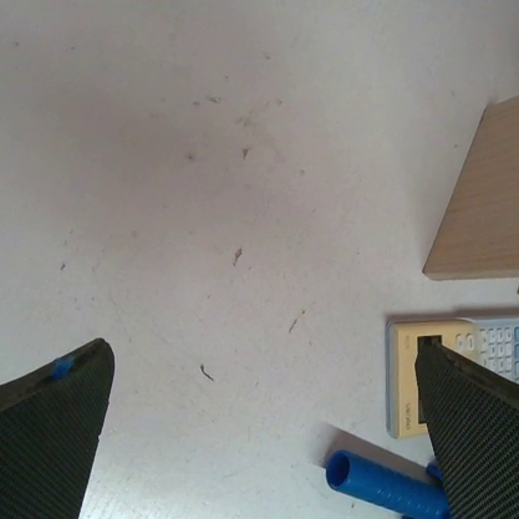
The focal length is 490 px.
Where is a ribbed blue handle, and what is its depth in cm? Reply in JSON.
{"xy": [359, 478], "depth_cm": 29.3}
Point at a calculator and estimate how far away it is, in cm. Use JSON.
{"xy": [513, 345], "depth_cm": 36.8}
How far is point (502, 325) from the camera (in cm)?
36.5
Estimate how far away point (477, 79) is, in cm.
37.9
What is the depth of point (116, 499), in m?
0.261
